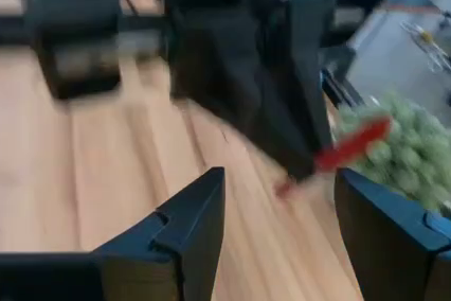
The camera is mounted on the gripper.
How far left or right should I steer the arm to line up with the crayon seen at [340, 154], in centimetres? Taken left-right from the claw, the crayon seen at [340, 154] is located 2.2 centimetres right.
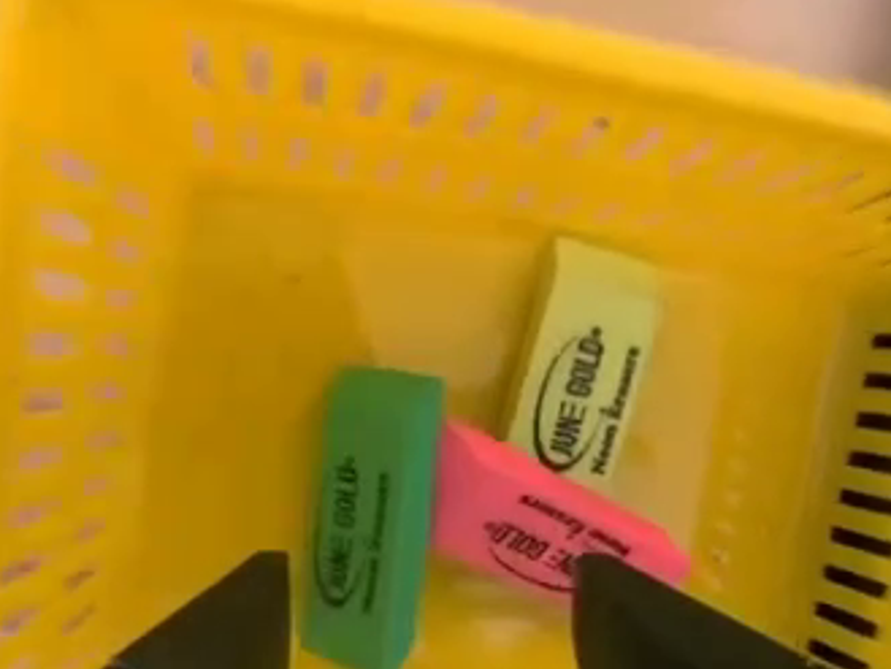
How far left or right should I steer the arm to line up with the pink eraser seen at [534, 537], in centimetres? Taken left-right from the claw, the pink eraser seen at [534, 537] is located 1.7 centimetres right.
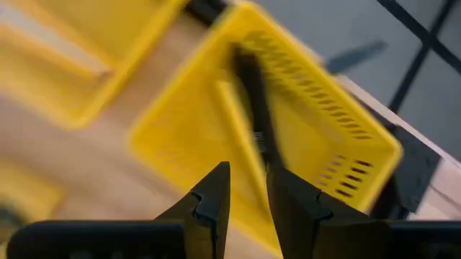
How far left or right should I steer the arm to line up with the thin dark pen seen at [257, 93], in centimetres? Taken left-right from the claw, the thin dark pen seen at [257, 93] is located 1.0 centimetres right.
